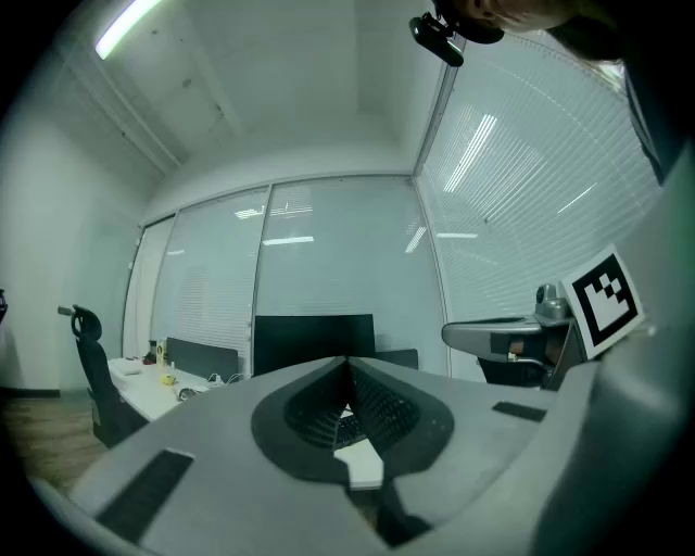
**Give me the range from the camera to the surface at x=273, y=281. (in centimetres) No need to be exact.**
The camera is 106 centimetres from the surface at x=273, y=281.

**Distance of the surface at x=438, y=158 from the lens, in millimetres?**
Roughly 954 millimetres.

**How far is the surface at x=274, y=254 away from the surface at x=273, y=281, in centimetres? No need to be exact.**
Around 20 centimetres.

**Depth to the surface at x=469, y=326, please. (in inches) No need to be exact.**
It's roughly 5 inches from the lens.

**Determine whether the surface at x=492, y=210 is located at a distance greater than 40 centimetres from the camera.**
yes

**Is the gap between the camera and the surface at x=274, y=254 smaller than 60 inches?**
yes

